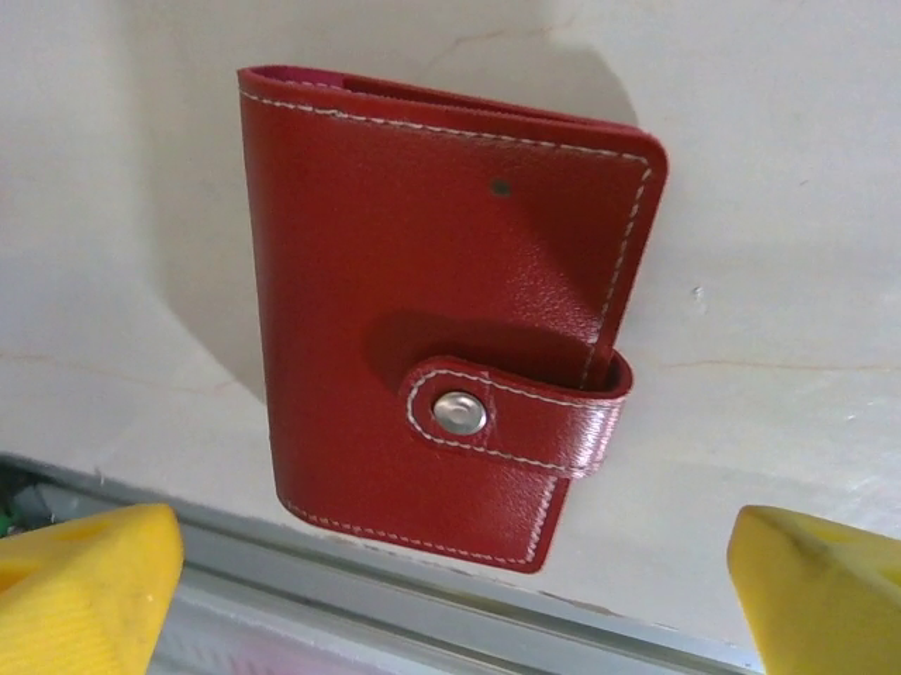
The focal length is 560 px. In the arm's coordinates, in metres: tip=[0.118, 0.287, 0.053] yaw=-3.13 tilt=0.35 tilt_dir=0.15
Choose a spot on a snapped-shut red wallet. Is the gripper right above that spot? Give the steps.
Snapped-shut red wallet: at (437, 296)
Where the gripper would land: (486, 466)
Gap right in the image ≈ -0.011 m
Gap up in the image ≈ 0.035 m
Image right, in the arm's axes = (cos(yaw), sin(yaw)) = (cos(-3.13), sin(-3.13)) = (-1.000, -0.012)
Image up, in the arm's axes = (-sin(yaw), cos(yaw)) = (0.012, -1.000)
Move = gap right × image right + gap up × image up = -0.011 × (-1.000, -0.012) + 0.035 × (0.012, -1.000) = (0.011, -0.035) m
Target = tip + move = (0.118, 0.287) + (0.011, -0.035) = (0.129, 0.252) m
Length of the move = √(0.011² + (-0.035)²) = 0.037 m
Lined up (within 0.02 m)? 0.037 ≥ 0.02, so no
